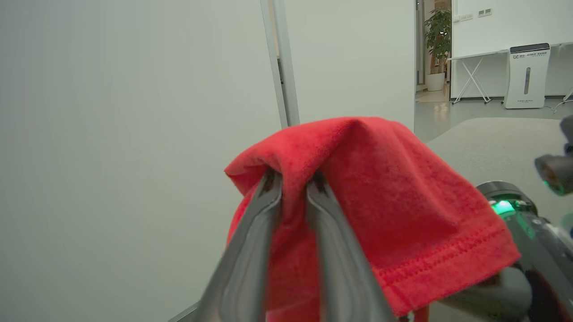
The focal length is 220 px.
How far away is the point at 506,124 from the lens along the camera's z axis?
792mm

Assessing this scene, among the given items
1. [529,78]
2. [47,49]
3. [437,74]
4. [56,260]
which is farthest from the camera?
[437,74]

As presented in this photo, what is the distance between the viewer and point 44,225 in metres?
0.392

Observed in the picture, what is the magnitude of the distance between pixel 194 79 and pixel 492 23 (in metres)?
3.408

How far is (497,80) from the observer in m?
2.483

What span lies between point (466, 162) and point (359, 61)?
0.529m

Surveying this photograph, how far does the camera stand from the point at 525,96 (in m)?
2.022

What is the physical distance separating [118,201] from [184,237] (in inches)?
7.07

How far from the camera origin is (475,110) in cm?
249.9

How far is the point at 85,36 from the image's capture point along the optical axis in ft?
1.279

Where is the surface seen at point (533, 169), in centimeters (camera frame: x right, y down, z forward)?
(55.3, 3.3, 46.6)

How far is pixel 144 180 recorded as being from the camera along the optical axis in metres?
0.492

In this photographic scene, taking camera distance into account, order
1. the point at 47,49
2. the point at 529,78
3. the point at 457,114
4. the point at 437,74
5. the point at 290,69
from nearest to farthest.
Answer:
the point at 47,49 → the point at 290,69 → the point at 529,78 → the point at 457,114 → the point at 437,74

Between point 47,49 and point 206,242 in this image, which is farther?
point 206,242

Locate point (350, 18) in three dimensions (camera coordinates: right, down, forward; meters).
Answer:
(0.238, -0.509, 0.807)

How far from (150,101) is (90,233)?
30.3 centimetres

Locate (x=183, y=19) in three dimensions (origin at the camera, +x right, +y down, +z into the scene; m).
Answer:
(-0.233, -0.307, 0.489)

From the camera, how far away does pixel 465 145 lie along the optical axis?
687 mm

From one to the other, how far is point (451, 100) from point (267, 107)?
3482 mm

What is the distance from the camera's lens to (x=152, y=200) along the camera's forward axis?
0.509m

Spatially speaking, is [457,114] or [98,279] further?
[457,114]

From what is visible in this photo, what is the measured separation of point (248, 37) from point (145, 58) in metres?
0.264
